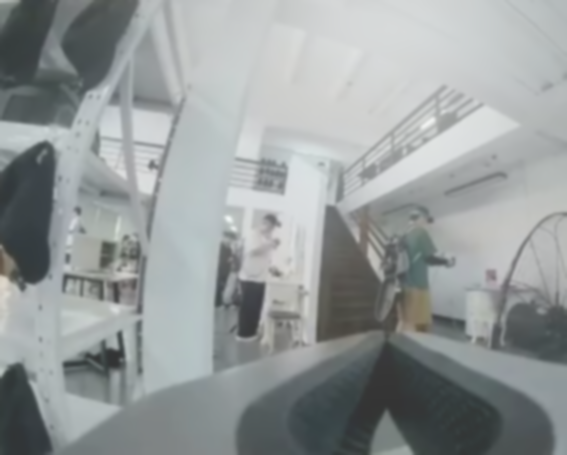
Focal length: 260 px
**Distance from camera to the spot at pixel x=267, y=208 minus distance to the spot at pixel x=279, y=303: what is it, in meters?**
4.09 meters

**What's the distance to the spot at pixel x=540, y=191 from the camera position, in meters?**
2.34 meters

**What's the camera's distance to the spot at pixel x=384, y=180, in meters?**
4.70 meters

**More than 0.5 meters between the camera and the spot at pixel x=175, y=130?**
yes

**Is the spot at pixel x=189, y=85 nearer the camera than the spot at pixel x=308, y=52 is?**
yes

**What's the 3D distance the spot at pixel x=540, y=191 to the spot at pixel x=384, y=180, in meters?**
2.83 meters

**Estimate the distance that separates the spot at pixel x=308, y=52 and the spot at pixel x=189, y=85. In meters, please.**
6.24 meters

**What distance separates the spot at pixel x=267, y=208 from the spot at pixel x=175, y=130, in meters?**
6.44 meters

